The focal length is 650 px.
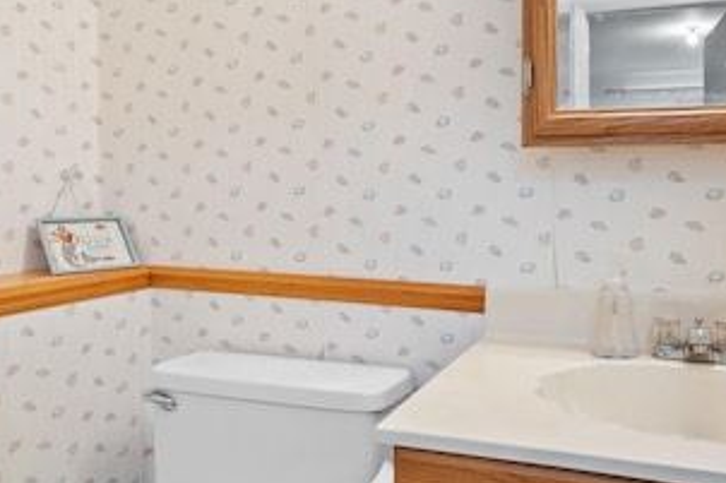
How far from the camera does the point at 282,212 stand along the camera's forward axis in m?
1.57

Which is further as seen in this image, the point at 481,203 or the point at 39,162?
the point at 39,162

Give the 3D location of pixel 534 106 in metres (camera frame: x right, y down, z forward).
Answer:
(0.32, -0.25, 1.16)

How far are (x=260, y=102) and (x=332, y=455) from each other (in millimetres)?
820

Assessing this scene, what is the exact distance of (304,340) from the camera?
156cm

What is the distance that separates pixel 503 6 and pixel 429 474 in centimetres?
92

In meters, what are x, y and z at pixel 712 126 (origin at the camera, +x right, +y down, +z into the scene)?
(0.60, -0.20, 1.03)

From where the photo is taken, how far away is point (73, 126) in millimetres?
1744

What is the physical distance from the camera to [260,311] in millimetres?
1612

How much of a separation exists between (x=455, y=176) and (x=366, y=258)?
28 centimetres

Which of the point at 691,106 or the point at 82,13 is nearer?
the point at 691,106

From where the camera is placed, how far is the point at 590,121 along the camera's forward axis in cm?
112

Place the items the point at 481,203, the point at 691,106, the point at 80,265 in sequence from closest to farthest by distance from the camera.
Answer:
the point at 691,106
the point at 481,203
the point at 80,265

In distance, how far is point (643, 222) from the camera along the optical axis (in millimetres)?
1195

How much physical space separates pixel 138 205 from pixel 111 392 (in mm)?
474

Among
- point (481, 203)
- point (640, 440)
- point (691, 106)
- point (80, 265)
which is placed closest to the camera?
point (640, 440)

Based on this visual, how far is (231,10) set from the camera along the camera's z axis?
5.22ft

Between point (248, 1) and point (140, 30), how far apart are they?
1.12 feet

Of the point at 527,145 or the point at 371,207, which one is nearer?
the point at 527,145

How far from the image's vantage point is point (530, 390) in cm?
101

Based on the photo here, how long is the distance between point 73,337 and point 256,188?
532mm

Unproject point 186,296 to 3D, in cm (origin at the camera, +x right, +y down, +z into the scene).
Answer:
(-44, 14, 172)

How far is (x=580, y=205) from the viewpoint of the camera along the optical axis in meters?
1.25
